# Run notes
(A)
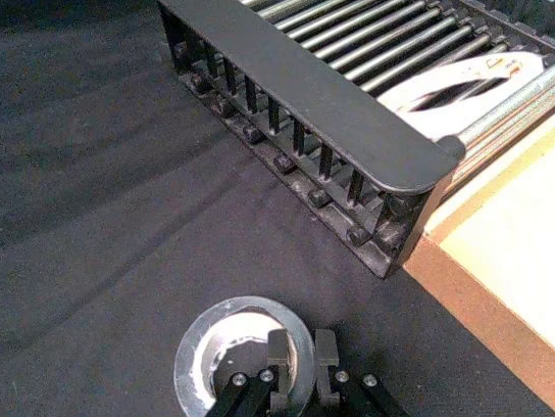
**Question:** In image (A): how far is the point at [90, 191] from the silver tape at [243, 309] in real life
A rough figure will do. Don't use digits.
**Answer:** Thirteen centimetres

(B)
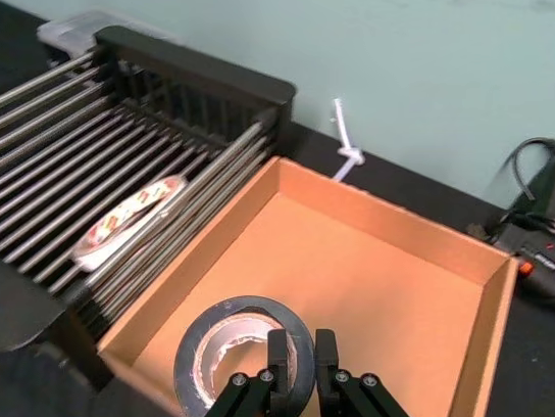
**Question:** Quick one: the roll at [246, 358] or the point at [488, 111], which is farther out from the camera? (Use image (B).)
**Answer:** The point at [488, 111]

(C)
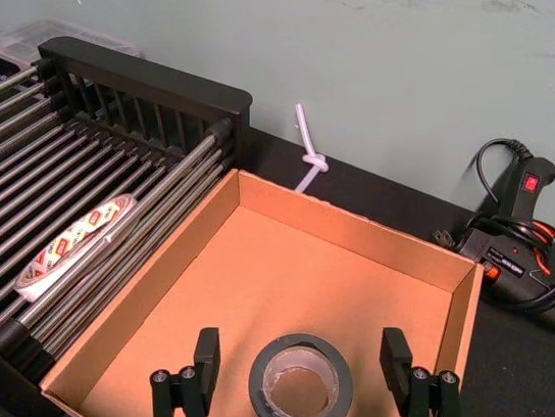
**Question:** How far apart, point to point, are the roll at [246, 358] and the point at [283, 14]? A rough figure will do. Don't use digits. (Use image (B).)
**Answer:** Thirty-one centimetres

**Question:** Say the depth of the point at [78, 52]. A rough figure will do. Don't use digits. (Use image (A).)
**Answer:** Thirty-three centimetres

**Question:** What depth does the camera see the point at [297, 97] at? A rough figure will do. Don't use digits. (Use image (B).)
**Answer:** Forty-four centimetres

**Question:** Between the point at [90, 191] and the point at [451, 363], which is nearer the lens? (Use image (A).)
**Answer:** The point at [451, 363]

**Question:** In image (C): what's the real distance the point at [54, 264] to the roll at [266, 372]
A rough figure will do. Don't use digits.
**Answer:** Seventeen centimetres

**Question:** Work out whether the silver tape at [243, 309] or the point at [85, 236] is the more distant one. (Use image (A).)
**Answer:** The point at [85, 236]

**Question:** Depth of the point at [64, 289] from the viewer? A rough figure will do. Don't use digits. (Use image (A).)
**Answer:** Twenty-one centimetres

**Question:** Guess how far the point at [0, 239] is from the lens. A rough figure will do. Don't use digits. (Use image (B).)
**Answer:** Thirty-two centimetres

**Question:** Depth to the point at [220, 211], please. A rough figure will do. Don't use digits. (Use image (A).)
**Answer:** Twenty-four centimetres

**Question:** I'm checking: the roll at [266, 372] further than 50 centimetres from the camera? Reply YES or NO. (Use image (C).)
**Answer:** NO

